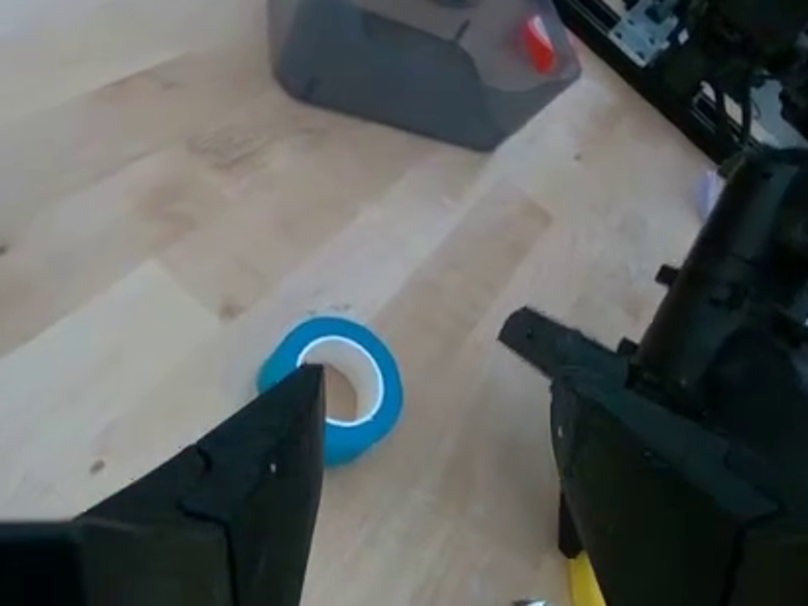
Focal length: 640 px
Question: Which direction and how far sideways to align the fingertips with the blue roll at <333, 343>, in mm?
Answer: left: 30 millimetres

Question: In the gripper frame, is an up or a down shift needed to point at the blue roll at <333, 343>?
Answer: down

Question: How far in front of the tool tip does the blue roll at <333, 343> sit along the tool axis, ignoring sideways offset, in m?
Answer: 0.166 metres

